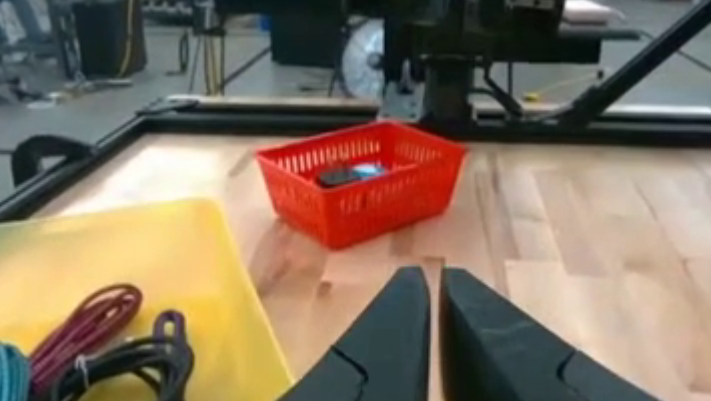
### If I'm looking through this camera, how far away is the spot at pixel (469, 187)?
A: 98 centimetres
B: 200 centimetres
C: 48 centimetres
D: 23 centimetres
C

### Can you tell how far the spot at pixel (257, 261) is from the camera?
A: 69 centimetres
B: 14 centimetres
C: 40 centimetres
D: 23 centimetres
C

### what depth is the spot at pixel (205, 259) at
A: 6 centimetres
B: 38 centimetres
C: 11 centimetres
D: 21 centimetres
B

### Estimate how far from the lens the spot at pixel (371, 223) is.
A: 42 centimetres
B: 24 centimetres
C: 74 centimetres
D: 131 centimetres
A

